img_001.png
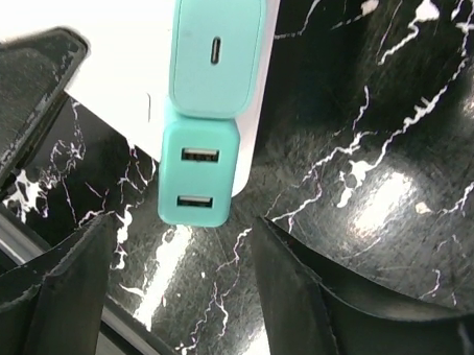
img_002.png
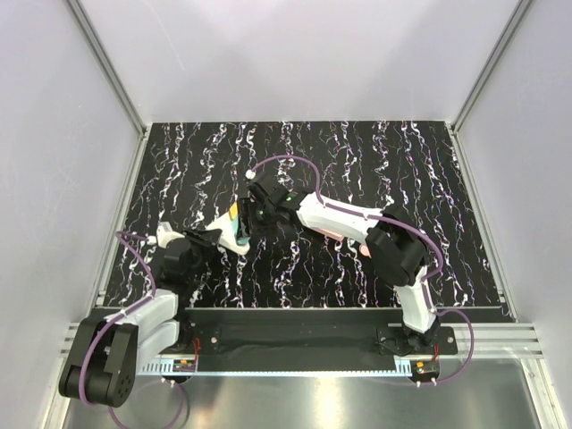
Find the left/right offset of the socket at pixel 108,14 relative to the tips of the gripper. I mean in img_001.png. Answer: left 27 millimeters
